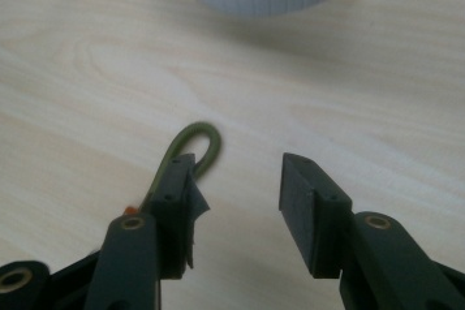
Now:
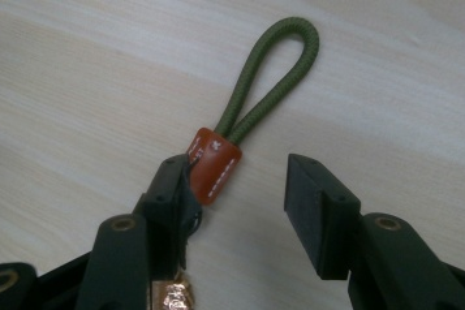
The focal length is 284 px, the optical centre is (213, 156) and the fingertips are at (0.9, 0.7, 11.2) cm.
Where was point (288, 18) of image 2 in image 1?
[199, 120]
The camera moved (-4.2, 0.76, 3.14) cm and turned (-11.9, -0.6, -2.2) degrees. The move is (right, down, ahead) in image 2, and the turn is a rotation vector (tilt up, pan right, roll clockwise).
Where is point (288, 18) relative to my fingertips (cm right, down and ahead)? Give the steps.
Same point in image 1: (199, 120)
Lens distortion: small
Without the rotation = (199, 120) rotated by (11.9, 0.6, 2.2) degrees = (204, 57)
Shift in x = 204 - 288 = -84 px
Pixels from centre = 204 - 213 = -9 px
Depth = (focal length · move right - pixels from centre · move ahead) / shift = (284 · (-4.2) - (-9) · 3.14) / (-84) = (-1192.8 - (-28.26)) / (-84) = -1164.54 / (-84) = 13.9 cm
Right of the camera = (x - centre x) · depth / focal length = (288 - 213) · 13.9 / 284 = 3.7 cm
Down from the camera = (y - centre y) · depth / focal length = (18 - 156) · 13.9 / 284 = -6.8 cm
From the fingertips = (right, down, depth) - fingertips = (3.7, -6.8, 13.9) - (0.9, 0.7, 11.2) = (2.8, -7.5, 2.7) cm
Between the fingers? no
